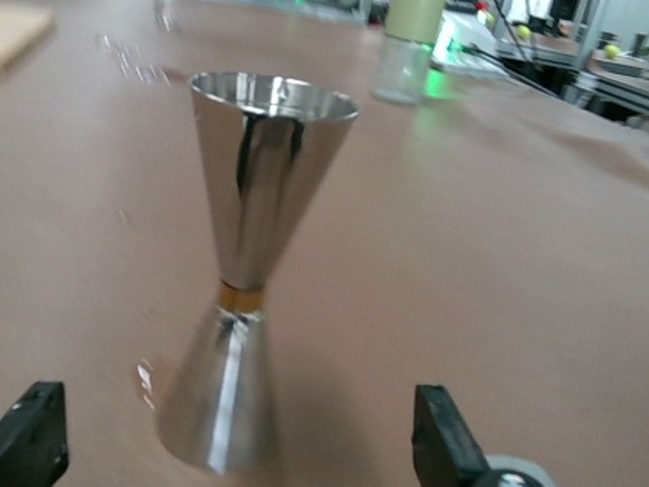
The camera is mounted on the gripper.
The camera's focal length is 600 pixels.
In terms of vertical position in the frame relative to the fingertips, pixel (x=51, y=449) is further down.
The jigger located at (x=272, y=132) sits 7 centimeters from the gripper's fingertips.
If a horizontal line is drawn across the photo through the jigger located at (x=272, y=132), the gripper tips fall below it.
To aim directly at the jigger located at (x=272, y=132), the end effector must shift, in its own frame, up.
